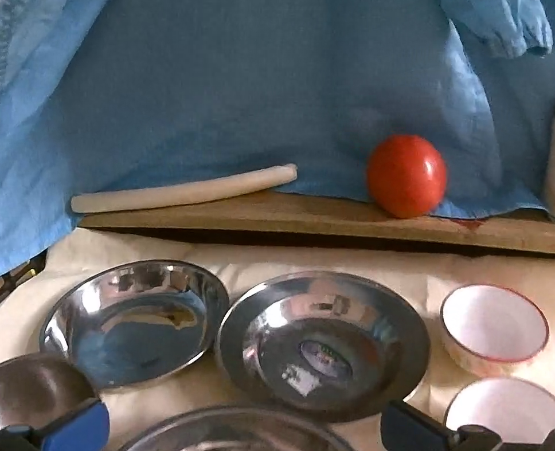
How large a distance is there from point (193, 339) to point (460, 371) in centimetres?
20.9

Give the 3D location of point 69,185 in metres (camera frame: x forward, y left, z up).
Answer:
(0.419, 0.221, 0.049)

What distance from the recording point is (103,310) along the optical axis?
37.4cm

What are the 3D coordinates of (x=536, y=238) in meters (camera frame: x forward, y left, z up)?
(0.323, -0.226, -0.001)

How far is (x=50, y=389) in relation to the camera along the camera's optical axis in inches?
9.10

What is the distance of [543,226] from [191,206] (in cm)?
34.0

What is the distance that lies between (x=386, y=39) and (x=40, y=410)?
1.263 feet

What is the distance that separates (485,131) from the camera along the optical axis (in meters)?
0.363

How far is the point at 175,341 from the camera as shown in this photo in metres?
0.333

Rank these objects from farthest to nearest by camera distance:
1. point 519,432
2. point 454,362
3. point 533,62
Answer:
point 533,62
point 454,362
point 519,432

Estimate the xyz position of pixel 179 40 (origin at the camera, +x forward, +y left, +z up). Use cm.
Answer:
(38.4, 9.1, 18.6)

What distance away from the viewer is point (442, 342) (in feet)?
0.946

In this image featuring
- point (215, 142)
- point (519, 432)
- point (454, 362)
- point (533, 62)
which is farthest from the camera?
point (215, 142)

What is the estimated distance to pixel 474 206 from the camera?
36.3 centimetres

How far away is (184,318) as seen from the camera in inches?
13.88

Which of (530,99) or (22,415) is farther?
(530,99)

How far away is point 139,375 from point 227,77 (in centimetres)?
28.4

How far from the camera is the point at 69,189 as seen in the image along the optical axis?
1.382 feet

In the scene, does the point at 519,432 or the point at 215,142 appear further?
the point at 215,142

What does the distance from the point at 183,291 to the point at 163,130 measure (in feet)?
0.551

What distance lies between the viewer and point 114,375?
0.301 metres

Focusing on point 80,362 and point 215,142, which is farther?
point 215,142

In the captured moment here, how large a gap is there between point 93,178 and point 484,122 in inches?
15.65
